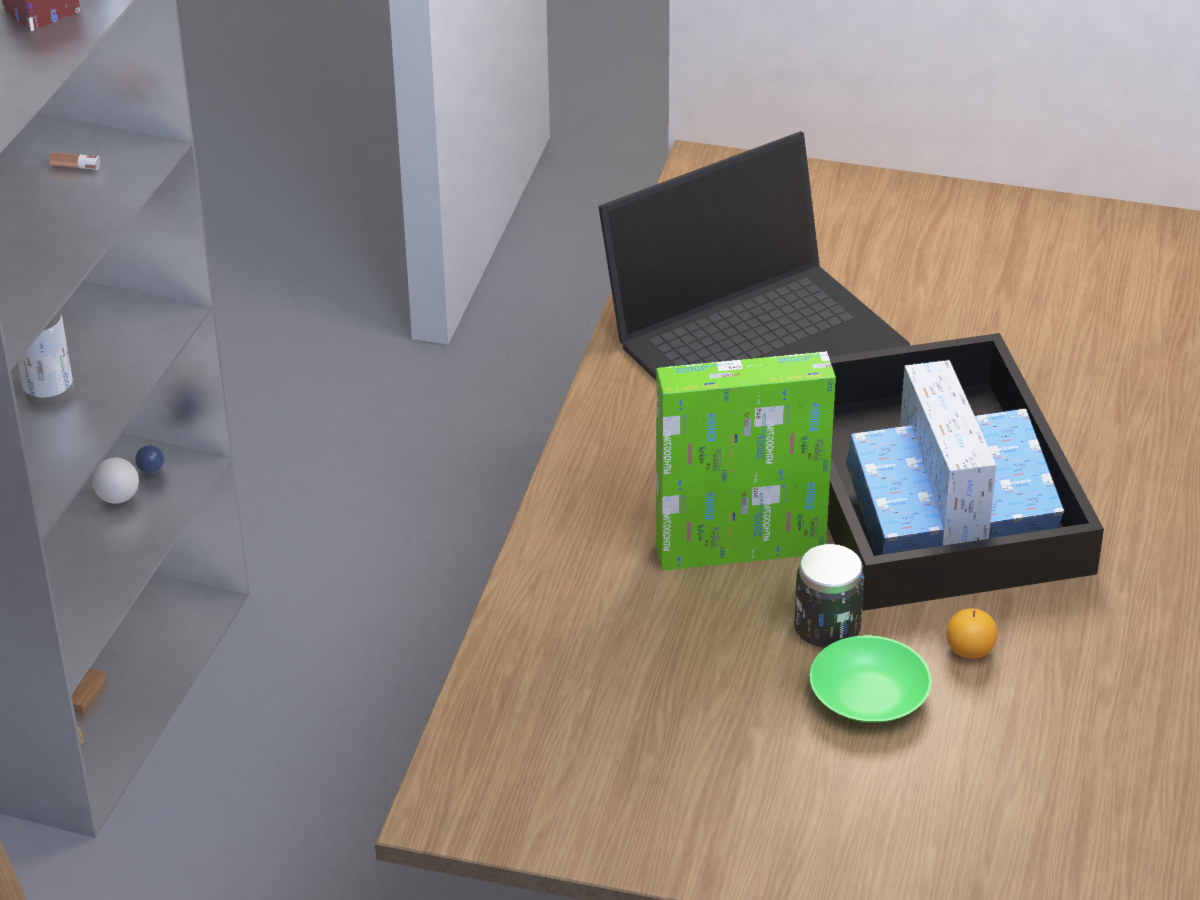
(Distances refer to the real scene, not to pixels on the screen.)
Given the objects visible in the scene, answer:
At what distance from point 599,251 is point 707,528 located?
5.525 ft

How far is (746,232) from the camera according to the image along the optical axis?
3799 mm

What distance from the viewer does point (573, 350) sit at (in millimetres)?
4777

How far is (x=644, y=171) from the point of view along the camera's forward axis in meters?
5.194

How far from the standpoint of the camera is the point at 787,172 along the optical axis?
380.1 cm

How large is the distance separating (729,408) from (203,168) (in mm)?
2202

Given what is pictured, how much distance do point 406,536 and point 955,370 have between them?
1107 mm

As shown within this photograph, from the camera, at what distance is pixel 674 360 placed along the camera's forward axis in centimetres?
372.2

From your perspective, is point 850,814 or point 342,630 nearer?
point 850,814

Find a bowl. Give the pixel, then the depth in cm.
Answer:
(870, 678), 326.6 cm

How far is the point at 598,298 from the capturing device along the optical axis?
16.047ft

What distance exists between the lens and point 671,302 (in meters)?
3.772

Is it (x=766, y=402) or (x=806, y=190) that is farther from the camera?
(x=806, y=190)

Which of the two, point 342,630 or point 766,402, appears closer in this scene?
point 766,402

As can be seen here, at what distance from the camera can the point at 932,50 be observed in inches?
155.23

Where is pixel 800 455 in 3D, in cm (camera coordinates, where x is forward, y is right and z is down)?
(332.9, 24.1, 0.7)

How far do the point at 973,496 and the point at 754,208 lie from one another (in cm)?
63.7

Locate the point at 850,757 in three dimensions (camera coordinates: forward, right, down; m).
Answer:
(3.173, 0.288, 0.353)
